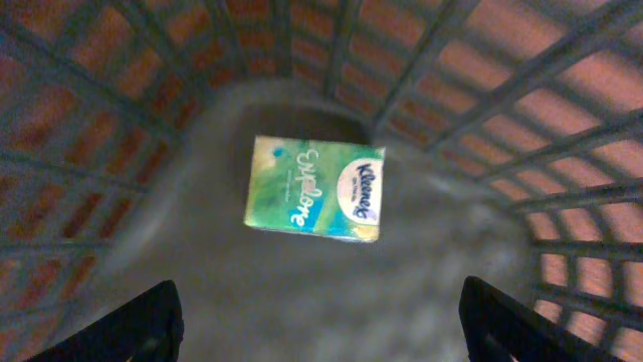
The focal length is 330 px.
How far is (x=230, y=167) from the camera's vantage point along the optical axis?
19.5cm

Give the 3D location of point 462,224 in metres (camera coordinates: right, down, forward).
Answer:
(0.087, 0.027, 0.203)

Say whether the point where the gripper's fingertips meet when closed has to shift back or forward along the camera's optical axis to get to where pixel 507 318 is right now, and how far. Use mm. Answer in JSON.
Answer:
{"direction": "back", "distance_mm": 22}

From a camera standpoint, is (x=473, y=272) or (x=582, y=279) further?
(x=473, y=272)

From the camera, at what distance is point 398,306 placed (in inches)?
7.66

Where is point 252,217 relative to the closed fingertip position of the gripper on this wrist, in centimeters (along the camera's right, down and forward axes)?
(-3.4, -1.6, 6.7)

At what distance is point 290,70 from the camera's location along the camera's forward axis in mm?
183

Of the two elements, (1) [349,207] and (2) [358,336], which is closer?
(1) [349,207]

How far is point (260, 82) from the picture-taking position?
7.56 inches

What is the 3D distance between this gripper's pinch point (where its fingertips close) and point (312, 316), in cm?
10.5

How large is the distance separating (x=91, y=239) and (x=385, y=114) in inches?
6.52

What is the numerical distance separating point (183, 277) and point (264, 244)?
50mm

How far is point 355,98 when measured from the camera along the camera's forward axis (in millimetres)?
177

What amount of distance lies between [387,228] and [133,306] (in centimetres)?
15.1

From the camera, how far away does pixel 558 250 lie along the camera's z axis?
6.92 inches

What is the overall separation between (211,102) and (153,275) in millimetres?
105

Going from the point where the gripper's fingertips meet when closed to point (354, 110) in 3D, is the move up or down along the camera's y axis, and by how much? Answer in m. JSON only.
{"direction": "up", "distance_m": 0.075}

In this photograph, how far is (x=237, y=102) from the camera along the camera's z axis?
0.193 m

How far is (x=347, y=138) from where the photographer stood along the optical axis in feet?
0.651

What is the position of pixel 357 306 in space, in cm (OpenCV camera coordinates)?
(2.0, 7.4, 19.3)

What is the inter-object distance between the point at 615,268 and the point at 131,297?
0.247 meters

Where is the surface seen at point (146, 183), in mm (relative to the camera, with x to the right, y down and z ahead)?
(-97, 1, 178)

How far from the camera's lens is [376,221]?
0.161m

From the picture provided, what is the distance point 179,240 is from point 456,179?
0.172m

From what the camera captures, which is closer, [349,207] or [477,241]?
[349,207]
